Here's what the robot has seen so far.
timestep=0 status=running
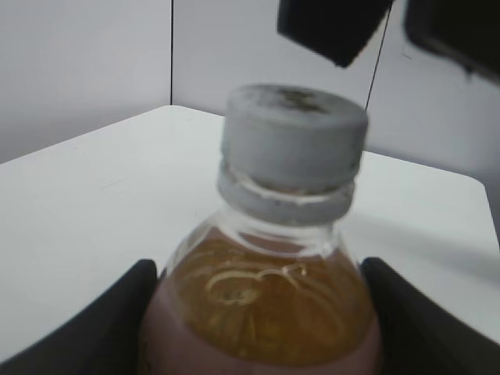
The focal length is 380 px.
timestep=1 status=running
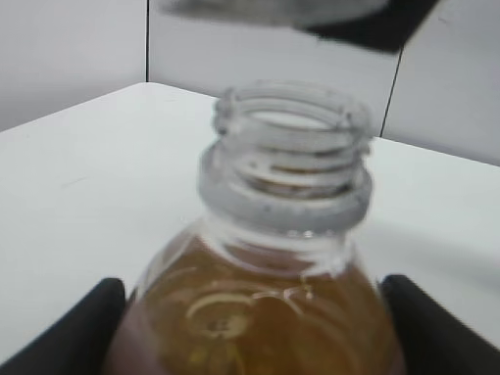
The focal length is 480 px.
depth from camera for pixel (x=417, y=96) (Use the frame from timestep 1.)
Around 21.7 in
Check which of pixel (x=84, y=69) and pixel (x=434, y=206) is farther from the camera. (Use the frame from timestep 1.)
Pixel (x=84, y=69)
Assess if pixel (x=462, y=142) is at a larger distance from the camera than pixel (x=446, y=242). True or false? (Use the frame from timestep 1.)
True
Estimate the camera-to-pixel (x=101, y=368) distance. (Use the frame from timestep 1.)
Around 4.0 in
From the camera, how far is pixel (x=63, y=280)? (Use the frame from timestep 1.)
Around 12.3 in
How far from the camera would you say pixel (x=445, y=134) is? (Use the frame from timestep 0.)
Around 20.9 in
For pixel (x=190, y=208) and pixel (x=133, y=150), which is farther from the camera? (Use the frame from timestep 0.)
Pixel (x=133, y=150)
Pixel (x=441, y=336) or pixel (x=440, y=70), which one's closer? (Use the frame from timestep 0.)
Pixel (x=441, y=336)
